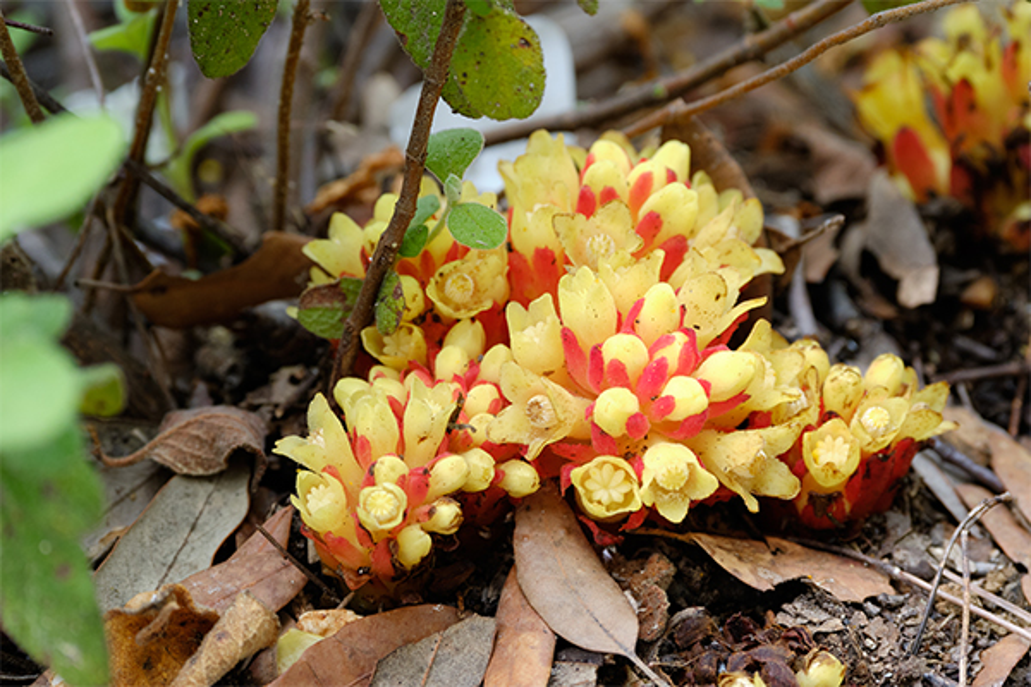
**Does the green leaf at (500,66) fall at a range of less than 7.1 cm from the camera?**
No.

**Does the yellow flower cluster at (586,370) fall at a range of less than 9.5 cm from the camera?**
No.

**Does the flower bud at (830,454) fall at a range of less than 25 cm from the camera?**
Yes.

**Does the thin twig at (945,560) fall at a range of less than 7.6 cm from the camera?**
No.

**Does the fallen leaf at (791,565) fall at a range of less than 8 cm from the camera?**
No.

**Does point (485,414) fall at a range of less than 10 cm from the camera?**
No.

